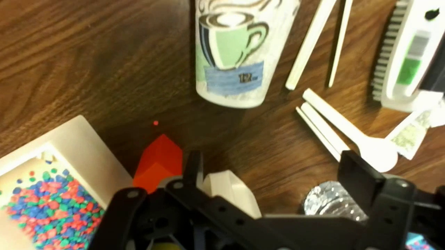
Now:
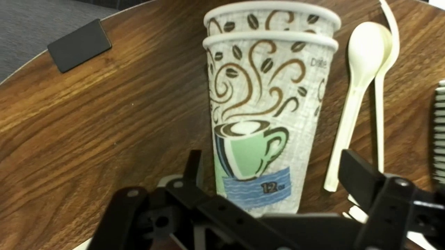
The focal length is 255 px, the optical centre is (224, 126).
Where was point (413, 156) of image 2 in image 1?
[360, 64]
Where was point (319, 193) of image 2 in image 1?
[280, 90]
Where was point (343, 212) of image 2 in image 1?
[296, 107]
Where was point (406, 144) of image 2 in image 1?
[358, 53]
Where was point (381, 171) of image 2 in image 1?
[334, 74]
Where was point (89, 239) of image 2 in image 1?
[71, 118]
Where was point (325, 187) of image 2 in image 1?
[286, 85]
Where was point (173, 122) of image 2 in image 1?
[152, 9]
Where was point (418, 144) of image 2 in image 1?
[367, 54]
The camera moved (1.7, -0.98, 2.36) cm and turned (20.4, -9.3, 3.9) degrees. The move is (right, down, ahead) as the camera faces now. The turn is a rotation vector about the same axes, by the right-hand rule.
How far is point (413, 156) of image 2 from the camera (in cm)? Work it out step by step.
Same point in image 1: (360, 64)
Lens distortion: small
Corrected for the turn = (360, 64) rotated by (-20.4, 9.3, -3.9) degrees = (412, 143)
Disparity in y = 143 - 156 = -13 px
Pixels from centre = 143 - 126 = 17 px
Depth = (focal length * move down - pixels from centre * move ahead) / disparity = (255 * (-0.98) - 17 * 2.36) / (-13) = (-249.9 - 40.12) / (-13) = -290.02 / (-13) = 22.3 cm
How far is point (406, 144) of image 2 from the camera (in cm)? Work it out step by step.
Same point in image 1: (358, 53)
Lens distortion: small
Corrected for the turn = (358, 53) rotated by (-20.4, 9.3, -3.9) degrees = (406, 132)
Disparity in y = 132 - 144 = -12 px
Pixels from centre = 132 - 126 = 6 px
Depth = (focal length * move down - pixels from centre * move ahead) / disparity = (255 * (-0.98) - 6 * 2.36) / (-12) = (-249.9 - 14.16) / (-12) = -264.06 / (-12) = 22.0 cm
